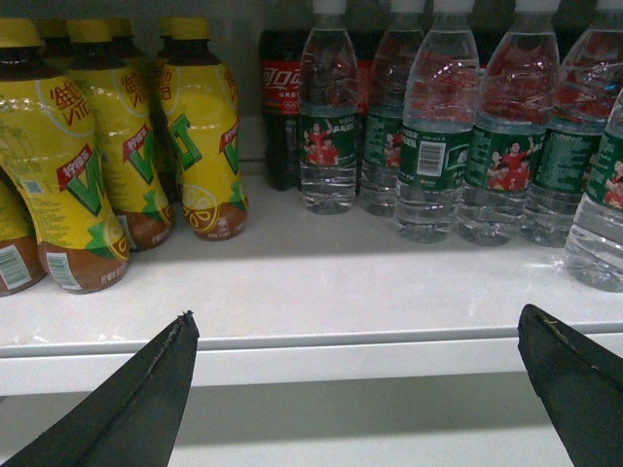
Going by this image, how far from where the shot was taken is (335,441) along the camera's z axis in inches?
18.85

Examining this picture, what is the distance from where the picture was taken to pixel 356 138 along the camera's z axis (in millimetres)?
437

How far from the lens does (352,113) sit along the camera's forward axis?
410mm

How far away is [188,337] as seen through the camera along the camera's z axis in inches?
3.67

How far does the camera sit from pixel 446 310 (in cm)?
31.7

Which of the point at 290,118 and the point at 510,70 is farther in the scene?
the point at 290,118

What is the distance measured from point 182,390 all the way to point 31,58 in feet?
0.927

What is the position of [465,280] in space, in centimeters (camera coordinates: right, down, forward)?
(12.9, 3.2, 35.1)

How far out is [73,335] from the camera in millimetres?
291

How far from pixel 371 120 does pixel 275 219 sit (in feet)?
0.501

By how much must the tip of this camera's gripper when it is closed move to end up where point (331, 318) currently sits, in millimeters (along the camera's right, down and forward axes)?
(-1, 35, 208)

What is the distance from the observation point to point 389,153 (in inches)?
16.42

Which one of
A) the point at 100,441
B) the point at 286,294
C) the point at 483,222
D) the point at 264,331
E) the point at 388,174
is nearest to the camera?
the point at 100,441

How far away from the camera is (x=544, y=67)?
1.044 ft

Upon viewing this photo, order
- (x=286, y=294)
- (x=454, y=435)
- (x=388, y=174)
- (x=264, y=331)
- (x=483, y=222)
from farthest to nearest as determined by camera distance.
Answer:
(x=454, y=435) → (x=388, y=174) → (x=483, y=222) → (x=286, y=294) → (x=264, y=331)

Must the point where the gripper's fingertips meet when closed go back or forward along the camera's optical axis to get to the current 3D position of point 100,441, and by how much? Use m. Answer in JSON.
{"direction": "back", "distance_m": 0.039}

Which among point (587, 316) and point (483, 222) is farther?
point (483, 222)

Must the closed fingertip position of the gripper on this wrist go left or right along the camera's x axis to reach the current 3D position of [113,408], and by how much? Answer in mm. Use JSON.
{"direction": "left", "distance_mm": 45}

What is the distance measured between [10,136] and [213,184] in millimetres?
157

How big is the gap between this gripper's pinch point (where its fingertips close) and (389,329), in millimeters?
207

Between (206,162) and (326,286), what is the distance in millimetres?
158

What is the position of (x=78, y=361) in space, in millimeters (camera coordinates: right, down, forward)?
(-176, 84, 280)

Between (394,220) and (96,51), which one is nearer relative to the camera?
(96,51)

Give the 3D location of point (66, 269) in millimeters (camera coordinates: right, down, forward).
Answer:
(-205, 20, 311)

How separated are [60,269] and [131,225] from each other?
0.076 m

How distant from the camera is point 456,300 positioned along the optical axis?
328mm

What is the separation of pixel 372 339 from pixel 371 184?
0.211 m
